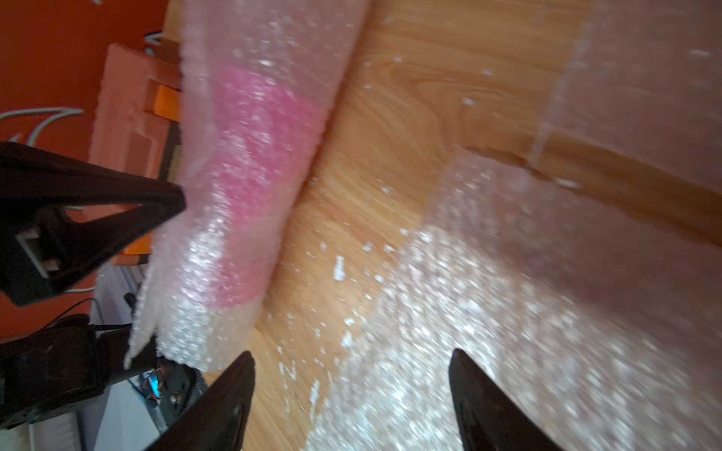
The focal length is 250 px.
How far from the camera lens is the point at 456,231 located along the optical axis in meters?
0.163

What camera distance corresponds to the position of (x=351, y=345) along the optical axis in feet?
0.666

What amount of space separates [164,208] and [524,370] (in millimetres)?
239

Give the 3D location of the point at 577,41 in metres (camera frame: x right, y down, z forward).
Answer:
(0.119, -0.089, 0.134)

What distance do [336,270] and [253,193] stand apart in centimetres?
8.7

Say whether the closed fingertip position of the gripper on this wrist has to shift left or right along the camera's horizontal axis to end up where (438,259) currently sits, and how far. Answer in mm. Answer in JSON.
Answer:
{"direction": "right", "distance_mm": 56}

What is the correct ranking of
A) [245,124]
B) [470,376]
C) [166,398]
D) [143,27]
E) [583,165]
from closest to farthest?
[470,376], [583,165], [245,124], [166,398], [143,27]

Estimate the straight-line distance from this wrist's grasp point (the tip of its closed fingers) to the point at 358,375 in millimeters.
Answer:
120

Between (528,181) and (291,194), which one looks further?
(291,194)

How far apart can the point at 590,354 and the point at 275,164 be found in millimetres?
214

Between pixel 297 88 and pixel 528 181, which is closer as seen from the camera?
pixel 528 181

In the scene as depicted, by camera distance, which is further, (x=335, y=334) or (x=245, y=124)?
(x=335, y=334)

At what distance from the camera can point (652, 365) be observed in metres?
0.116

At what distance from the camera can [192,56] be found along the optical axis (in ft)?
0.519

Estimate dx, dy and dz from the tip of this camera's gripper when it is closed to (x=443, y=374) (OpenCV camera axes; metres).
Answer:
(0.058, 0.042, 0.070)

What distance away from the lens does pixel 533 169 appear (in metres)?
0.143

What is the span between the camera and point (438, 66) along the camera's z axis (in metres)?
0.173

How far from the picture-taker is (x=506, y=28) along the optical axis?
0.499ft

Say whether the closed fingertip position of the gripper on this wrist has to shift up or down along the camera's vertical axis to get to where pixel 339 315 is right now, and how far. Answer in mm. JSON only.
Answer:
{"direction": "down", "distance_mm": 22}

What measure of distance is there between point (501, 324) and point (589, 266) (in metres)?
0.052

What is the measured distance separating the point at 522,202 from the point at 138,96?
1.382 ft

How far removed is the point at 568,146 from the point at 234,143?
0.658 ft

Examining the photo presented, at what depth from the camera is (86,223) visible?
149 mm

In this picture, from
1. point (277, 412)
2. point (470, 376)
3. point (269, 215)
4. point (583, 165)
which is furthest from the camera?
point (277, 412)

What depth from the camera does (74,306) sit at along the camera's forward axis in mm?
560

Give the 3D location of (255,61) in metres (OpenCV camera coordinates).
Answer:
(-0.064, -0.097, 0.163)

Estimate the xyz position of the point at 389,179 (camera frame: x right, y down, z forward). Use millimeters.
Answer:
(27, -30, 190)
